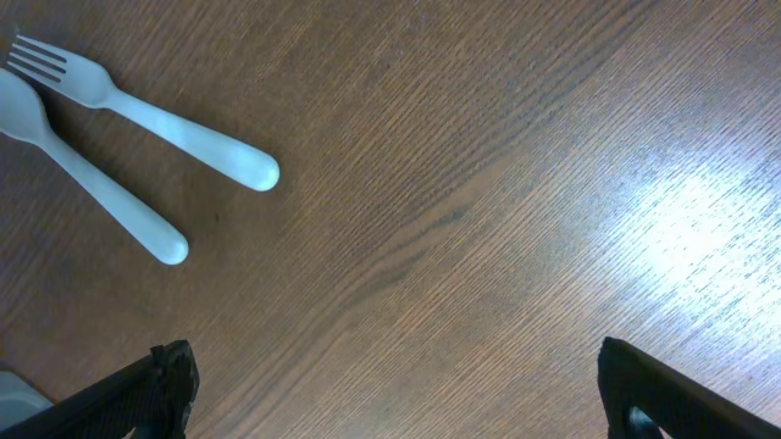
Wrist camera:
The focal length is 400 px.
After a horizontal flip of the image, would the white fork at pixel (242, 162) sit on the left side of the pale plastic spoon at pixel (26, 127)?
yes

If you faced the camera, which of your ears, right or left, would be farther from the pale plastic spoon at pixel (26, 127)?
left

